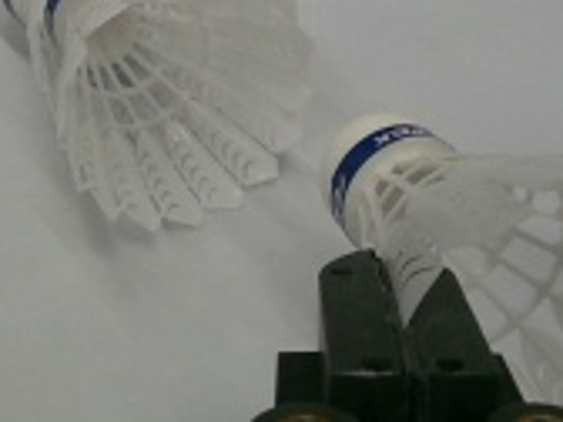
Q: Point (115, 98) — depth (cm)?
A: About 21.0 cm.
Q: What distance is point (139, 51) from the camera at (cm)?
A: 21.1 cm from the camera.
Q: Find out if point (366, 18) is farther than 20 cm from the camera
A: yes
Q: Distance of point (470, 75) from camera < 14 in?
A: yes
